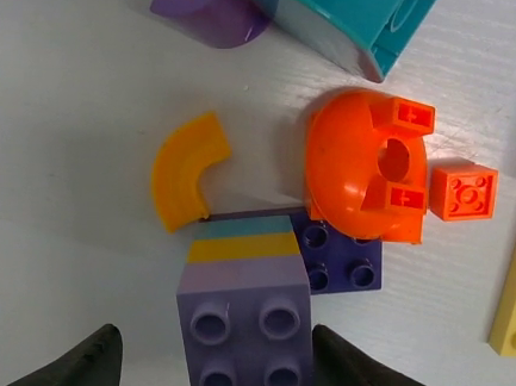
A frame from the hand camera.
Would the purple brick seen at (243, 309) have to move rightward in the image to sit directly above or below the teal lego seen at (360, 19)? Yes
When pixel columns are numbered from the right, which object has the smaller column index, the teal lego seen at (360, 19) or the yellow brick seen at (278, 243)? The teal lego
